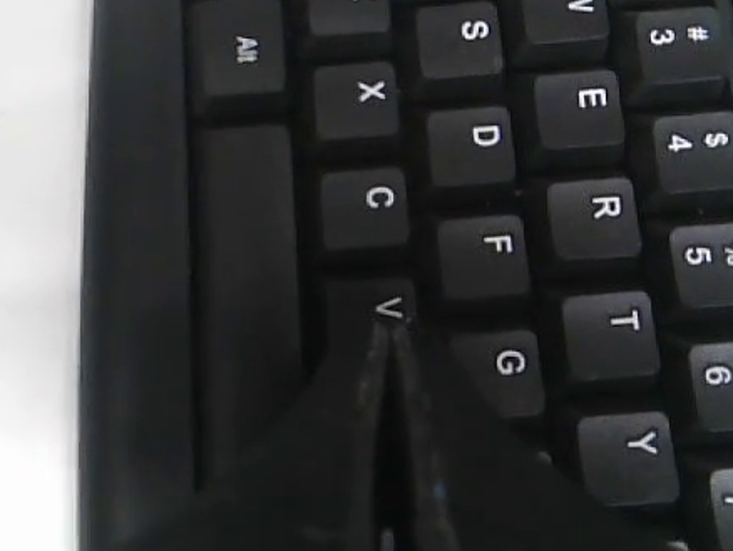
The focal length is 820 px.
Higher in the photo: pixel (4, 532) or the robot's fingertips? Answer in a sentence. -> The robot's fingertips are higher in the photo.
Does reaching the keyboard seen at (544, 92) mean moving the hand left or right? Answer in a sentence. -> Horizontally, the keyboard seen at (544, 92) is offset from the gripper to the right.
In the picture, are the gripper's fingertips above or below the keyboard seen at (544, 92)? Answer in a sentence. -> The gripper's fingertips appear below the keyboard seen at (544, 92) in the picture.
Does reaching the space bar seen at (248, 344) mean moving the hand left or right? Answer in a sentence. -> Horizontally, the space bar seen at (248, 344) is offset from the gripper to the left.
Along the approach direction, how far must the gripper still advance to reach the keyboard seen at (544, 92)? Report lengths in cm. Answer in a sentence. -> Measured along the approach axis, the fingertips are short of the keyboard seen at (544, 92) by 3.7 centimeters.
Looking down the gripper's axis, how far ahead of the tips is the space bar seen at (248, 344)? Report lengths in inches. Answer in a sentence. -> To be level with the space bar seen at (248, 344), the gripper must still advance 0.7 inches.
